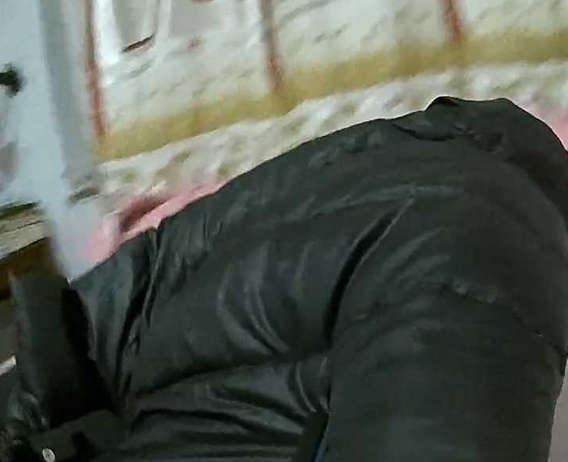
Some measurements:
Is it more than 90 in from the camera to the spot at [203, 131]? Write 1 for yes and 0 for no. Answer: 0
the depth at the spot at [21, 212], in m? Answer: 1.652 m
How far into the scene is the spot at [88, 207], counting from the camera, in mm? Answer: 1668 mm
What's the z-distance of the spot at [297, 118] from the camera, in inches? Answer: 50.0 in
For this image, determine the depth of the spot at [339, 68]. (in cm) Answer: 115.6 cm
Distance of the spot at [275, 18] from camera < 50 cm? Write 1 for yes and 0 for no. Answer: 0
